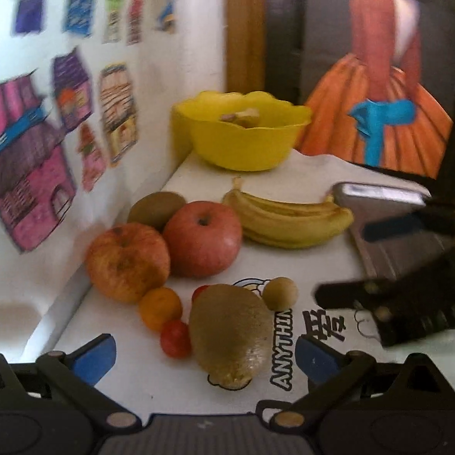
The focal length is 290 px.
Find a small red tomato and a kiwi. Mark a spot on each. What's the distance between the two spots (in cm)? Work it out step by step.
Small red tomato: at (175, 333), depth ≈ 19.1 cm
Kiwi: at (230, 320), depth ≈ 17.0 cm
Gap in the image plane ≈ 3.8 cm
Depth gap = 19.1 - 17.0 = 2.1 cm
Straight-line distance = √(gap in the image plane² + depth gap²) = √(3.8² + 2.1²) = 4.3 cm
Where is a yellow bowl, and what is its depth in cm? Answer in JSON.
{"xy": [232, 146], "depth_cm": 38.9}
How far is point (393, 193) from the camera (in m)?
0.39
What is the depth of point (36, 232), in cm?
16.7
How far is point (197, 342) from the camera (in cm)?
17.1
